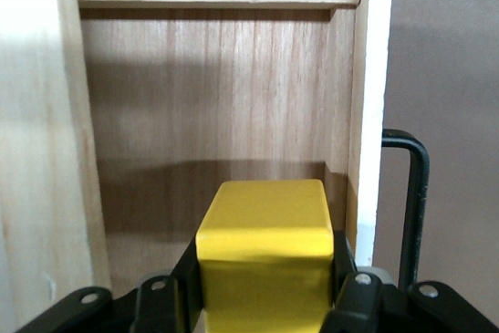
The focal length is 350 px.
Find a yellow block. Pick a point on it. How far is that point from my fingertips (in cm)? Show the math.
Where the fingertips would meet: pixel (270, 247), depth ~ 16.4 cm
Yellow block: pixel (265, 235), depth ~ 12.5 cm
Ahead = object depth - fingertip depth = 12.5 - 16.4 = -3.9 cm
Right of the fingertips ~ 0.1 cm
Down from the fingertips ~ -1.8 cm
Straight-line distance = sqrt(ahead**2 + right**2 + down**2) = sqrt((-3.9)**2 + 0.1**2 + (-1.8)**2) = 4.3 cm
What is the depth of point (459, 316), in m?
0.094
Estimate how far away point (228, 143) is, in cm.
20.0
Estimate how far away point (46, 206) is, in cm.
13.8
